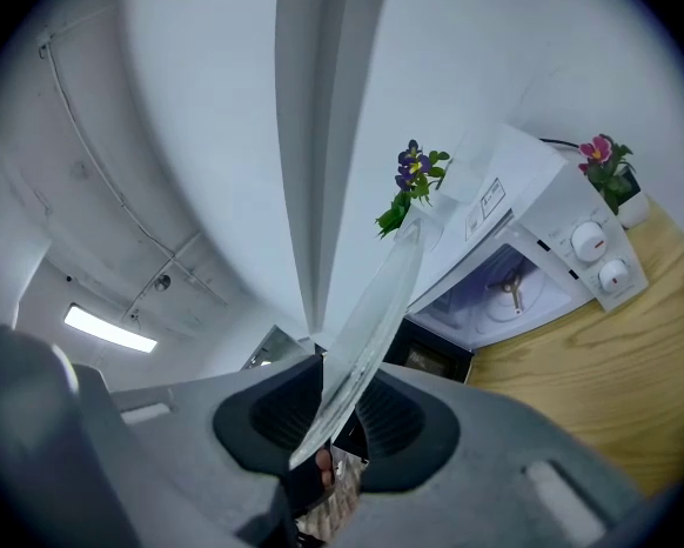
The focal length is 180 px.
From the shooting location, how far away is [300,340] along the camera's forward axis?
3.027 m

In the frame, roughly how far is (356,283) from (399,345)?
0.718 metres

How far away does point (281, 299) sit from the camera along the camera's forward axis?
1901 millimetres

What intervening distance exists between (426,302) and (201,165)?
1180 mm

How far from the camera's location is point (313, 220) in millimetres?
861

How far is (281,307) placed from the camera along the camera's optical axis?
90.00 inches

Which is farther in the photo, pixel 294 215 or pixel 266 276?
pixel 266 276

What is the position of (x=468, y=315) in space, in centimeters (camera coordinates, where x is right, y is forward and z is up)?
(36.6, 44.6, -12.2)

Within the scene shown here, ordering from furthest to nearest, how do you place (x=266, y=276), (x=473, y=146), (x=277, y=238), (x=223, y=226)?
1. (x=266, y=276)
2. (x=223, y=226)
3. (x=277, y=238)
4. (x=473, y=146)

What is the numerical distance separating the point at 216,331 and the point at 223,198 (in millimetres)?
3018

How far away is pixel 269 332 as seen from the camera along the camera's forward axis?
2.972 meters

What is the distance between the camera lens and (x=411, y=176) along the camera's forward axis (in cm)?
29.5

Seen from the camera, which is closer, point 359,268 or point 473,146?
point 473,146

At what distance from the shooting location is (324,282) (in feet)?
4.408

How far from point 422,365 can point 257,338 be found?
10.273 feet

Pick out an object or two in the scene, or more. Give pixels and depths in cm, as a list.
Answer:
- small three-armed drive hub (510,288): 33.5 cm

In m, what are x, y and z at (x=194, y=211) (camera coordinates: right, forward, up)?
(-1.401, 1.360, 0.595)

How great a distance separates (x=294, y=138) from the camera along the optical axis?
45.2cm
